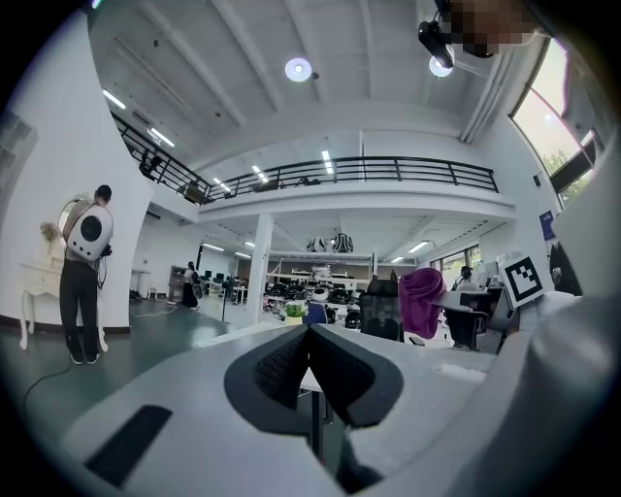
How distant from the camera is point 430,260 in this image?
14.131 ft

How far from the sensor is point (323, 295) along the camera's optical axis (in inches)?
94.27

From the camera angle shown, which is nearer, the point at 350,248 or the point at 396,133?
the point at 350,248

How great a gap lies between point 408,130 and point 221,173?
317.87 inches

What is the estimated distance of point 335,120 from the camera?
3290mm

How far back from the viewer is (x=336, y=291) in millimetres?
2453

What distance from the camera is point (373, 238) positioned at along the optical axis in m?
4.381

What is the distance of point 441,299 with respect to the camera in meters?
0.181

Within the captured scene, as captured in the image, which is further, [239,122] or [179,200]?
[239,122]

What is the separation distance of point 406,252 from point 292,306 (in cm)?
480.2

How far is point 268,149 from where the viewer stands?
537.7 cm

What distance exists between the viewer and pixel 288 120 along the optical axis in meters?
3.712

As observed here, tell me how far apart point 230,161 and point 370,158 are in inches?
247.57

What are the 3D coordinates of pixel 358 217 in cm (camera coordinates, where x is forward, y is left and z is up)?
(328.7, -117.0, 74.6)

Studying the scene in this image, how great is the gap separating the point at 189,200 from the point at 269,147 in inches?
148.17

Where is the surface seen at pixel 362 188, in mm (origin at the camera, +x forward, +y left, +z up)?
(2312, -919, 1041)

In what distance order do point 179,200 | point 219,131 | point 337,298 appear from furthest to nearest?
1. point 219,131
2. point 179,200
3. point 337,298

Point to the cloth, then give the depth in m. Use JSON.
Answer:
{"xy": [421, 301], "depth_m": 0.201}
